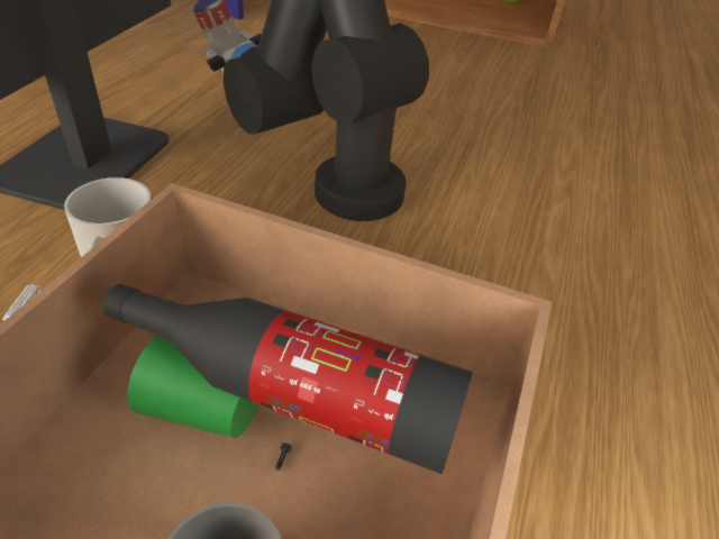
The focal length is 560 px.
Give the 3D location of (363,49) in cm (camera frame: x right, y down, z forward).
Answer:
(0.4, -24.6, 63.1)

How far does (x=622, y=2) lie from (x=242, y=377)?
1.700 metres

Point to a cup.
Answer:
(183, 393)

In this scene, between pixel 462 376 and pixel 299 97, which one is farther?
pixel 299 97

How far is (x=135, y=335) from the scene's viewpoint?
58.9 cm

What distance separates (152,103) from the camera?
96.6 centimetres

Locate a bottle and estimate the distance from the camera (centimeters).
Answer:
(311,371), 39.7 centimeters

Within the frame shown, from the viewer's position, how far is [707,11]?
63.68 inches

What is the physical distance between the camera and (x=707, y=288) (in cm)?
71.8

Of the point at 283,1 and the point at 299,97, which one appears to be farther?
the point at 299,97

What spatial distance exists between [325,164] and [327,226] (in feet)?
0.339

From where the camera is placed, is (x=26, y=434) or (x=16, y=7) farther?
(x=16, y=7)

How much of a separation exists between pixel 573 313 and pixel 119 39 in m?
1.035

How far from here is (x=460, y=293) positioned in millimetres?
526

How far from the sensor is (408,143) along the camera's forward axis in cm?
93.3

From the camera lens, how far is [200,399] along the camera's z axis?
18.25 inches

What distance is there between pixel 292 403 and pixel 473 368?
243 mm

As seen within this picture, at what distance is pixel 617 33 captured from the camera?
1421 millimetres

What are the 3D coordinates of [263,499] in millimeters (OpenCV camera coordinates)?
(-80, 192, 471)
